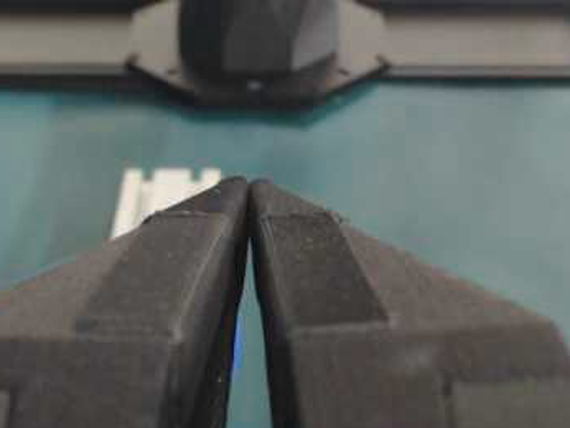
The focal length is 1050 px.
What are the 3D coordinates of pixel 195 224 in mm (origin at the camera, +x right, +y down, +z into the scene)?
(-11, 1, 134)

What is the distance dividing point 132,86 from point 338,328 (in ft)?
2.418

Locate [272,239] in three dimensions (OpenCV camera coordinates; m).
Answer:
(-0.001, 0.003, 0.126)

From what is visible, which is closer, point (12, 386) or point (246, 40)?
point (12, 386)

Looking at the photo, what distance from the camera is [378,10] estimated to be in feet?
3.105

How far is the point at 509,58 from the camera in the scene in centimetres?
86.7

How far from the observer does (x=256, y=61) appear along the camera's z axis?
775 mm

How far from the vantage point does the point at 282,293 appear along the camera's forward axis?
0.354 ft

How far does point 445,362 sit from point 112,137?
0.687m

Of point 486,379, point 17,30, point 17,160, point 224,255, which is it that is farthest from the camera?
point 17,30

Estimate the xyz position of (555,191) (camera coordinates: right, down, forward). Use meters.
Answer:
(0.180, -0.015, 0.697)

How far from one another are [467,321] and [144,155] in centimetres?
65.2

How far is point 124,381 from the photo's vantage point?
3.66 inches

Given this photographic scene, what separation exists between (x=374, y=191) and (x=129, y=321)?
23.73 inches

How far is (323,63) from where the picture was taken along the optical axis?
0.813 m

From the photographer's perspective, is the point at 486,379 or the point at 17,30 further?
the point at 17,30

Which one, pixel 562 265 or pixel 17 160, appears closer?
pixel 562 265

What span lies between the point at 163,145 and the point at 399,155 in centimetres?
16.8

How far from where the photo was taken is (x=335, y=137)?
0.760 m

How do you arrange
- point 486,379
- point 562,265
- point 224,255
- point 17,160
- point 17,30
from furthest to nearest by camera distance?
point 17,30
point 17,160
point 562,265
point 224,255
point 486,379

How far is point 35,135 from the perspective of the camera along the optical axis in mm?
758

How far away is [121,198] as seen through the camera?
0.686 m

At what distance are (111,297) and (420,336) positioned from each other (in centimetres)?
3.3
